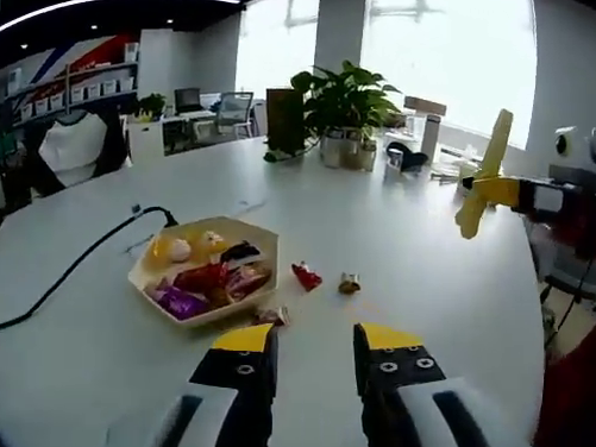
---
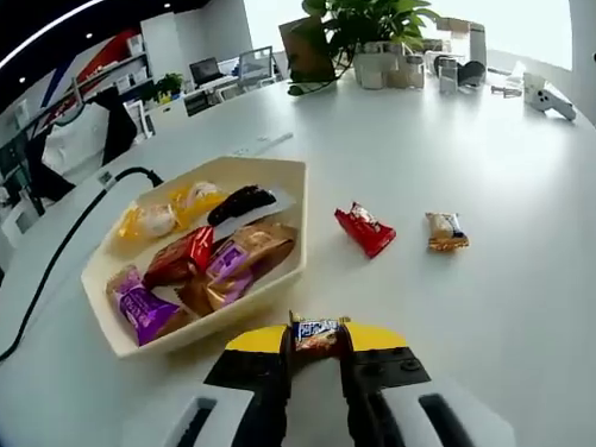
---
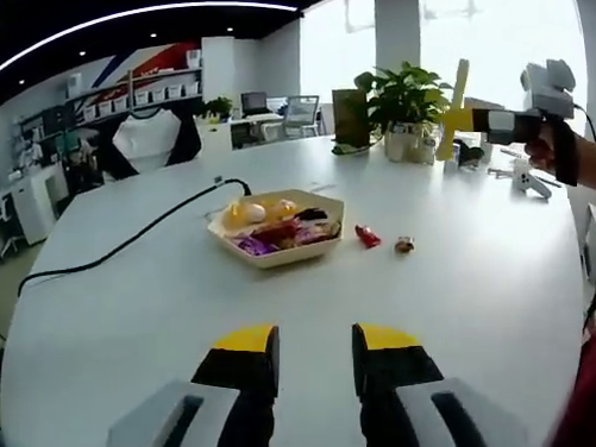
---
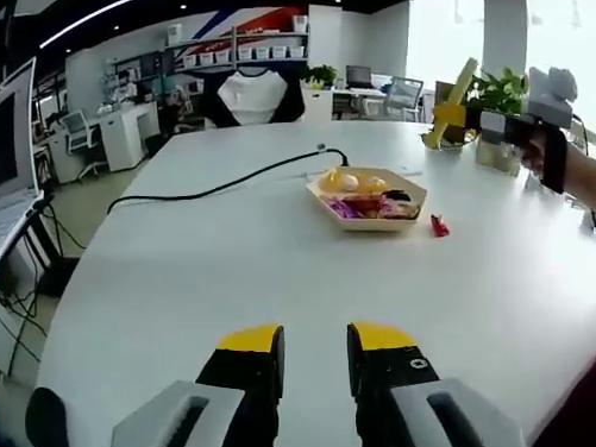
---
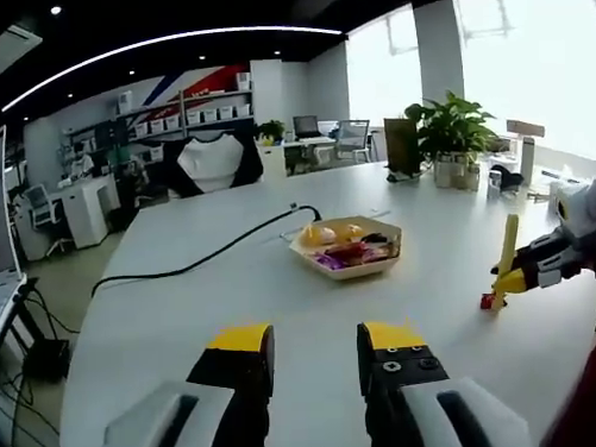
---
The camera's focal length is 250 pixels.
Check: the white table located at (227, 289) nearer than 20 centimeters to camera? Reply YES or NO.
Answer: NO.
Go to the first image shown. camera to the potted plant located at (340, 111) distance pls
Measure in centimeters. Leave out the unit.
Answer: 73.3
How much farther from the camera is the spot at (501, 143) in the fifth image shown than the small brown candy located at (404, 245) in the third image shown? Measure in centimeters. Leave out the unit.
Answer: 99.0
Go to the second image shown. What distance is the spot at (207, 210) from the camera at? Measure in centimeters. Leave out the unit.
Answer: 20.8
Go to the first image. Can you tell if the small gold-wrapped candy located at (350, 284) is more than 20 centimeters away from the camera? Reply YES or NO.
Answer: YES.
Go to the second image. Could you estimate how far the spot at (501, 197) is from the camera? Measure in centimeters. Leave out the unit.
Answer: 16.7
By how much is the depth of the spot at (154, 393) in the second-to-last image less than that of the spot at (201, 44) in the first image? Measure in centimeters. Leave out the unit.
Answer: 367.4
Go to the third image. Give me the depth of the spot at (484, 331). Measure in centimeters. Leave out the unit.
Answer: 18.9
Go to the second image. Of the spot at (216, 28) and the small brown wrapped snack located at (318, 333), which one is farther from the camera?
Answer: spot at (216, 28)
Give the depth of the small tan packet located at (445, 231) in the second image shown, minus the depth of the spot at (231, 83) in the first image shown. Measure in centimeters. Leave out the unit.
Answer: -350.4
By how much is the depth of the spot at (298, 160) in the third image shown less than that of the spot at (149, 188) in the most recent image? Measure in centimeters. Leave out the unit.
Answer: 289.5
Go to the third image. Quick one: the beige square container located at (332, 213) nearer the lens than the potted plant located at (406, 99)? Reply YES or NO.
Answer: YES.
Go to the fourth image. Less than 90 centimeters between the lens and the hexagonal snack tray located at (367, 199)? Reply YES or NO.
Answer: YES.
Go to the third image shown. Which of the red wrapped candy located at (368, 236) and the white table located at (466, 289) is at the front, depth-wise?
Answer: white table
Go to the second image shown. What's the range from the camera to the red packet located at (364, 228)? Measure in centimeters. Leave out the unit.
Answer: 16.2
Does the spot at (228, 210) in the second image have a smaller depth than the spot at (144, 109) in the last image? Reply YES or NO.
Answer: YES.
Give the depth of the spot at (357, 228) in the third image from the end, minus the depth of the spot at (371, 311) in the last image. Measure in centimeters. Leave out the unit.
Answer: 5.0
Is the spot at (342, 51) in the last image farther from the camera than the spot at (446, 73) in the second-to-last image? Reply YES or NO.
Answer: YES.
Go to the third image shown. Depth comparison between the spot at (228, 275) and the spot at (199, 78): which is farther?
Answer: spot at (199, 78)
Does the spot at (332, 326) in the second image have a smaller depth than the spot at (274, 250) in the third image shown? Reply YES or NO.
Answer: YES.
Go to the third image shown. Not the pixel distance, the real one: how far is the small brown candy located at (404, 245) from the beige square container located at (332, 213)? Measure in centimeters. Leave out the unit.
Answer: 13.1
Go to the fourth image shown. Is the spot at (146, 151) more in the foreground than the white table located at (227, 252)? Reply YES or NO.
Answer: NO.
